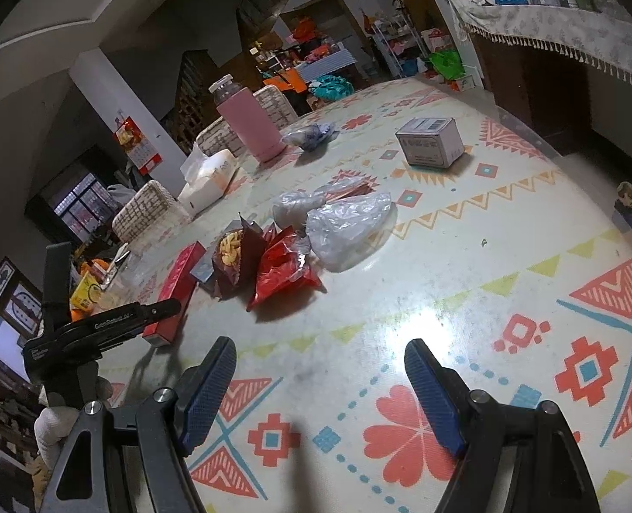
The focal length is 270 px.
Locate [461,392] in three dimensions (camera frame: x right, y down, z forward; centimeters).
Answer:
(4.8, 4.4, 7.0)

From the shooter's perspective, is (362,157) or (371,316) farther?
(362,157)

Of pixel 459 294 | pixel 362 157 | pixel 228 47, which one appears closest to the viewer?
pixel 459 294

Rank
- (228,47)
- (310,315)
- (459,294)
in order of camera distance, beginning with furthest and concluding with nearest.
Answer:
(228,47)
(310,315)
(459,294)

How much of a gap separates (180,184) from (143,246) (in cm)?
244.4

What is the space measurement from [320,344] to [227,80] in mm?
459

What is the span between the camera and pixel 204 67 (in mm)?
3618

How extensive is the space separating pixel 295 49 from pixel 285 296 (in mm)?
3395

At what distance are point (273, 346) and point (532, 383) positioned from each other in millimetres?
158

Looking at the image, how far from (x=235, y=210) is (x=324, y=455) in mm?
356

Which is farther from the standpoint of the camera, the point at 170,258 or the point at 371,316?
the point at 170,258

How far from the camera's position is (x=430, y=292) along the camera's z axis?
141mm

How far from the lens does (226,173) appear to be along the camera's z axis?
50.8cm

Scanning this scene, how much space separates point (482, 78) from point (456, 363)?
9.756ft

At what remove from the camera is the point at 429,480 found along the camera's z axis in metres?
0.076

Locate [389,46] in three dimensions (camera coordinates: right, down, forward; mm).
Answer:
(988, -2915, 2758)

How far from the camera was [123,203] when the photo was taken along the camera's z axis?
2.657m

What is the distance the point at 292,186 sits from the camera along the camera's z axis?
33.9 cm

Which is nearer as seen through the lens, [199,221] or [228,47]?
[199,221]

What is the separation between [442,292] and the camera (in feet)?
0.448

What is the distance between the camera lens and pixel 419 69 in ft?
9.066

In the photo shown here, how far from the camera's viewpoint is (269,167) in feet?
1.478

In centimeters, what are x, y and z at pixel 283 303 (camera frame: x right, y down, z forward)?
(-2.5, 3.6, 20.0)
